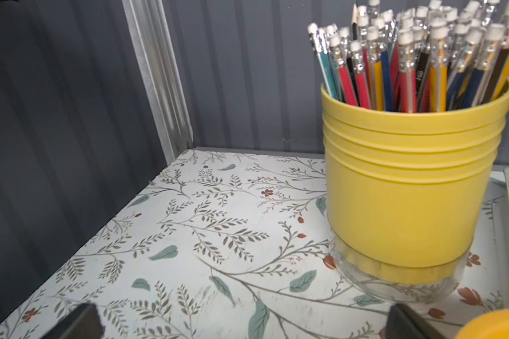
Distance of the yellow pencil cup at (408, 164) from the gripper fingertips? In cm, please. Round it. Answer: 13
